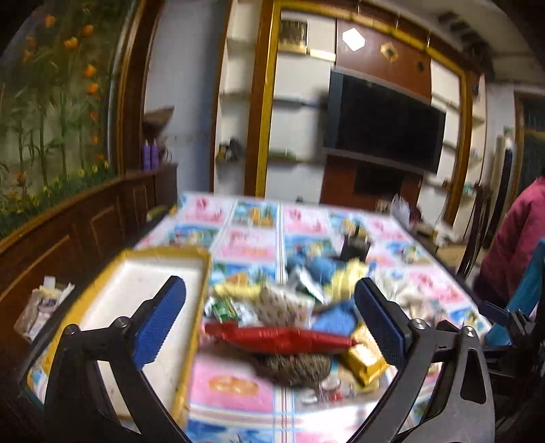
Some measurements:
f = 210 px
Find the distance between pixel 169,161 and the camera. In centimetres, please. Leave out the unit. 162.2
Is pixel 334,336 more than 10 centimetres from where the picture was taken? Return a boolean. True
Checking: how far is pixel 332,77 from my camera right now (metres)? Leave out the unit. 1.240
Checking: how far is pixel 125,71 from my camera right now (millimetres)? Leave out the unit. 823
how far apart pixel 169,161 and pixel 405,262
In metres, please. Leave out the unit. 1.807
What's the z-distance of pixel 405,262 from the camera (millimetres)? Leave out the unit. 443
